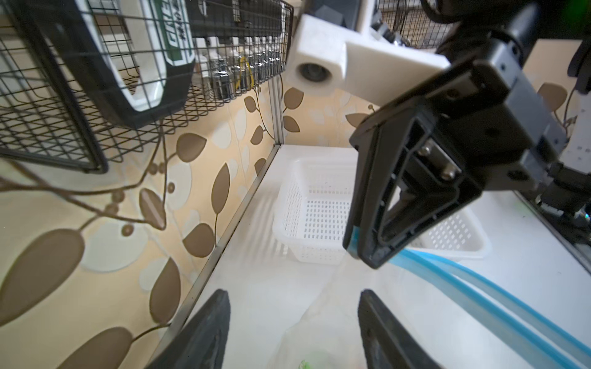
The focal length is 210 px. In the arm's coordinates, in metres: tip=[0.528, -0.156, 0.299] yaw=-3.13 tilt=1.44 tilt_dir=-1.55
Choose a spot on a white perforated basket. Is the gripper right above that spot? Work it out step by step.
White perforated basket: pixel (313, 207)
Going straight down, the gripper lands: below the picture
Error right in the picture ≈ 0.030 m
Error up in the picture ≈ 0.365 m
Picture right, in the arm's axes = (cos(yaw), sin(yaw)) = (cos(-3.13), sin(-3.13)) = (-1.000, -0.012)
Picture up, in the arm's axes = (-sin(yaw), cos(yaw)) = (0.012, -1.000)
Move = error right * picture right + error up * picture up = 0.030 * (-1.000, -0.012) + 0.365 * (0.012, -1.000) = (-0.026, -0.365) m
Target = tip + move = (0.528, -0.156) + (-0.026, -0.365) = (0.502, -0.521) m
Distance to move = sqrt((-0.026)^2 + (-0.365)^2) = 0.366 m
Lined up (within 0.02 m)? 0.366 >= 0.02, so no
